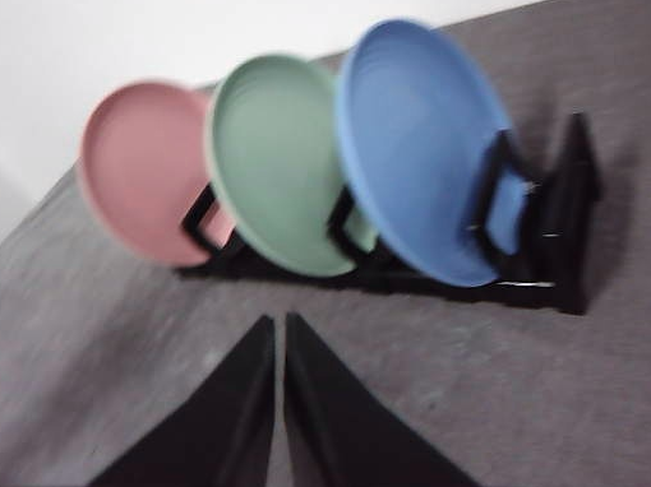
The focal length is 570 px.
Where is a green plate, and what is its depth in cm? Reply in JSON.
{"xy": [276, 179], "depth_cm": 47.9}
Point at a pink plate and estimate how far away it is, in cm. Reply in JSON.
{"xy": [141, 166], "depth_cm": 59.4}
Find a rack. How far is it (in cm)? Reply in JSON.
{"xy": [540, 277], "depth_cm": 39.0}
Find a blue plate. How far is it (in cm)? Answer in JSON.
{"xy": [421, 115], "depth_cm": 43.6}
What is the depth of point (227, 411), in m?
0.08
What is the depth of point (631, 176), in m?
0.44
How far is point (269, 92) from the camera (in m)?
0.50
